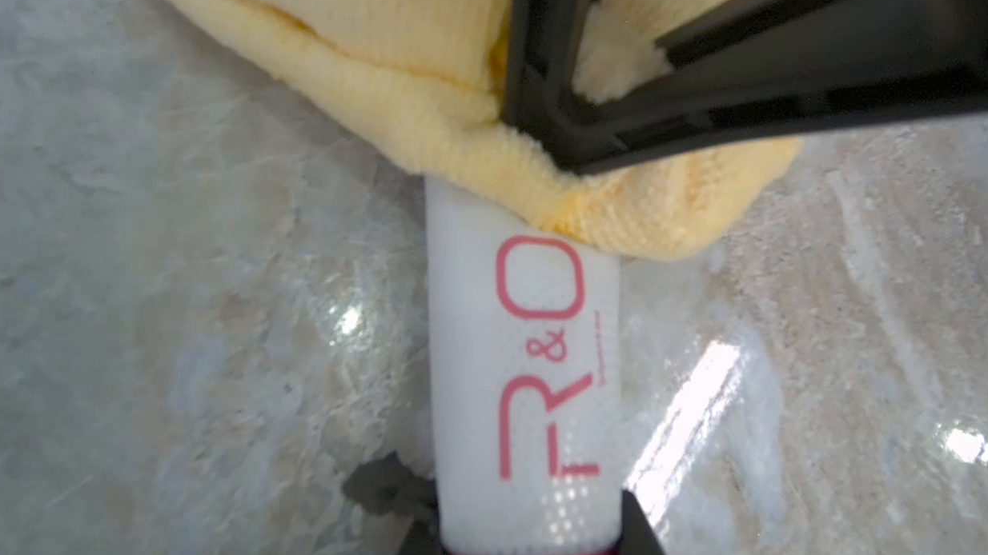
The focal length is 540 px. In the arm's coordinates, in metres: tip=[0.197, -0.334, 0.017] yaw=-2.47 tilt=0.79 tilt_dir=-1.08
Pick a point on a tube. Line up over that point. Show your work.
Tube: at (524, 367)
Where the gripper would land: (534, 506)
Gap right in the image: about -0.006 m
Gap up in the image: about 0.021 m
Image right, in the arm's axes = (cos(yaw), sin(yaw)) = (cos(-2.47), sin(-2.47)) = (-0.783, -0.622)
Image up, in the arm's axes = (-sin(yaw), cos(yaw)) = (0.622, -0.783)
Move = gap right * image right + gap up * image up = -0.006 * (-0.783, -0.622) + 0.021 * (0.622, -0.783) = (0.018, -0.013) m
New position = tip + move = (0.197, -0.334) + (0.018, -0.013) = (0.215, -0.347) m
Length of the move = sqrt(0.018^2 + (-0.013)^2) = 0.022 m
Already lined up (within 0.02 m)? 0.022 >= 0.02, so no
